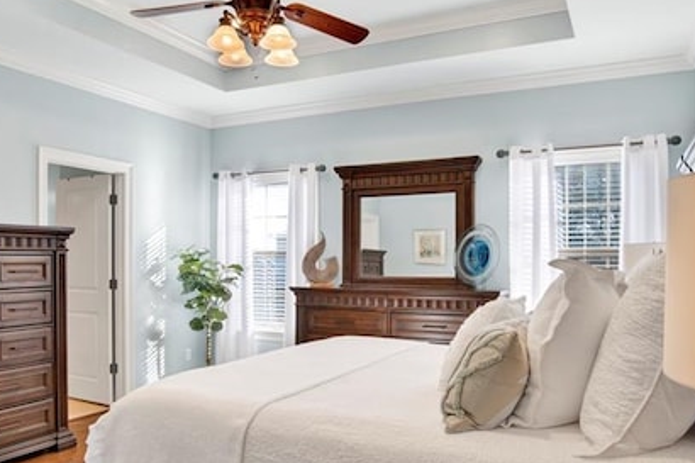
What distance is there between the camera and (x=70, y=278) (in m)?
5.40

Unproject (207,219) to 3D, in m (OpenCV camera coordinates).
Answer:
(-1.43, -0.12, 6.05)

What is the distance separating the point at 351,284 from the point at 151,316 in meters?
1.85

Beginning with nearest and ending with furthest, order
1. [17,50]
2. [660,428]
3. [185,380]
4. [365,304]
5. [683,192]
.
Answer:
[683,192] < [660,428] < [185,380] < [17,50] < [365,304]

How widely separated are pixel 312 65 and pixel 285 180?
1.25 metres

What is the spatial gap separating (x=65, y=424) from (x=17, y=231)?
54.1 inches

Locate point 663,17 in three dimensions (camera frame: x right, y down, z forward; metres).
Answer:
(1.85, -1.25, 3.66)

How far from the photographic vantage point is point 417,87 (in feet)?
16.5

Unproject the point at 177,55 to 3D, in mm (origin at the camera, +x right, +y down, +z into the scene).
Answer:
(-1307, -1342, 4605)

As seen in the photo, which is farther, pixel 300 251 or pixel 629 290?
pixel 300 251

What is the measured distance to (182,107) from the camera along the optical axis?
18.5 feet

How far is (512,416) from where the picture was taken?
178 cm

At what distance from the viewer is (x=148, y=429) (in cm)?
202

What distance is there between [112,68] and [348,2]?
1.81 meters

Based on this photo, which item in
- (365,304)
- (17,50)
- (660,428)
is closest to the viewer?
(660,428)

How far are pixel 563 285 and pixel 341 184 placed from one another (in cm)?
371

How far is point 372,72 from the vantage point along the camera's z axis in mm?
4646

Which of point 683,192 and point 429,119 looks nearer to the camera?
point 683,192

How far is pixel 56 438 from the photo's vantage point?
12.8 feet

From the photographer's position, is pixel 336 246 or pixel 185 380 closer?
pixel 185 380

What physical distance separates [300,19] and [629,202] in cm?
274

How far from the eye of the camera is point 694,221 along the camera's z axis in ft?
2.40

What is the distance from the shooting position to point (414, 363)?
112 inches
